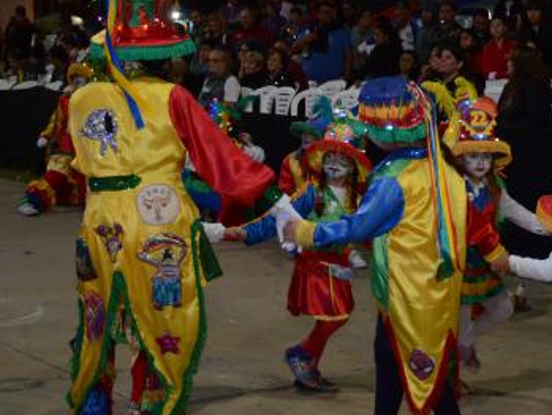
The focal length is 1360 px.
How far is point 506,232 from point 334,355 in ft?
11.2

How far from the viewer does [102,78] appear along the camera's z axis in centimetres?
579

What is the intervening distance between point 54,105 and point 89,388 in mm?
11022

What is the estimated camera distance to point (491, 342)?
321 inches

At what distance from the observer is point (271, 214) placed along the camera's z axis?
565 cm

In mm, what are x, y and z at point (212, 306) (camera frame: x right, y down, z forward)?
(-430, 675, 9316)

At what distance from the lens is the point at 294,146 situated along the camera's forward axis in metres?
12.7

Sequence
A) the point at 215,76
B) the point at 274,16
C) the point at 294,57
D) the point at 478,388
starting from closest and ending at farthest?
the point at 478,388, the point at 215,76, the point at 294,57, the point at 274,16

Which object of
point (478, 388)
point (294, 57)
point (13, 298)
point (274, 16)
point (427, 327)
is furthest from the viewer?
point (274, 16)

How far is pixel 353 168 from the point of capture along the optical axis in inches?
286

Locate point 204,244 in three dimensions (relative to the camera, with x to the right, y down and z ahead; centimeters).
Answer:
(-29, 15, 569)

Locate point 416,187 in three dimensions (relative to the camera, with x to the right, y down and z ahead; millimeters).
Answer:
(563, -79, 5408)

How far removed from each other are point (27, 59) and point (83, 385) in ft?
55.7

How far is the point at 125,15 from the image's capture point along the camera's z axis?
18.7ft

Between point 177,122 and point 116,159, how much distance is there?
11.2 inches

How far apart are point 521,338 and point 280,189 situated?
1752mm

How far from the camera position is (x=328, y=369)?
7554mm

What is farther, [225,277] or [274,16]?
[274,16]

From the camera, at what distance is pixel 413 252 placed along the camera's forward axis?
5382mm

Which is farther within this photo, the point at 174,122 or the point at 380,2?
the point at 380,2

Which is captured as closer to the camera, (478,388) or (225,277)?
(478,388)

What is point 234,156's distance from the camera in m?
5.47

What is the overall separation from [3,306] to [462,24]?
8.15 metres
